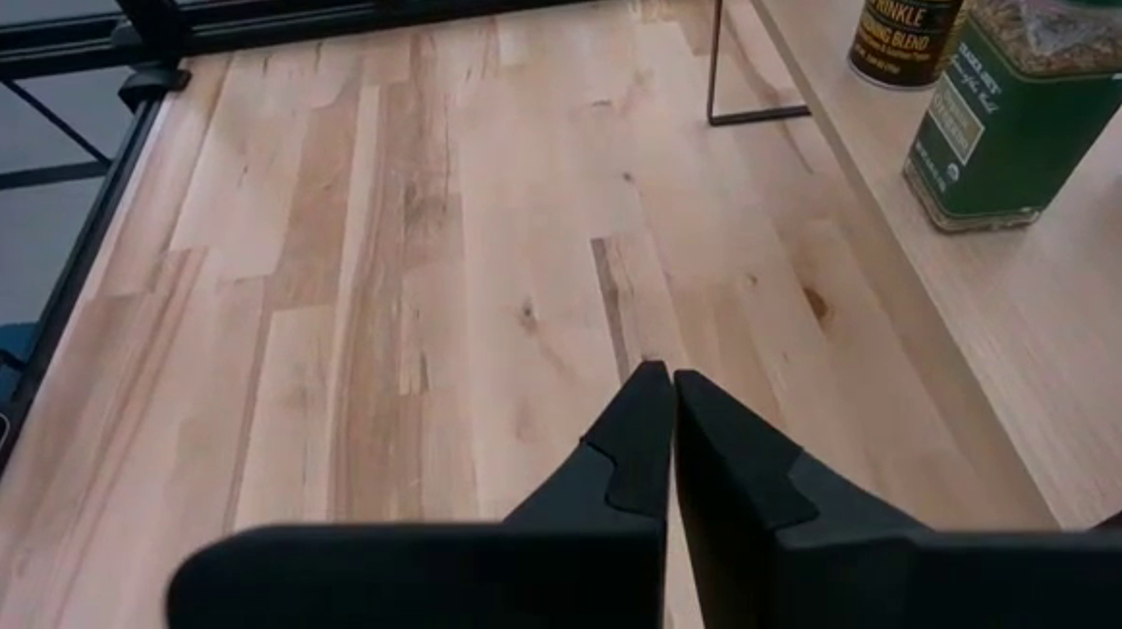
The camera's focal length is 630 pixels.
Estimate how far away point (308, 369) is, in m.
0.394
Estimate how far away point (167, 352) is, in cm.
40.7
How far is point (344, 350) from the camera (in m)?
0.402
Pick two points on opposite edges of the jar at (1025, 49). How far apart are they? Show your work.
Physical size ≈ 5.6 cm
Edges: (974, 12), (1115, 113)
Size in the image = √((1115 − 974)² + (113 − 12)²) = 173 px
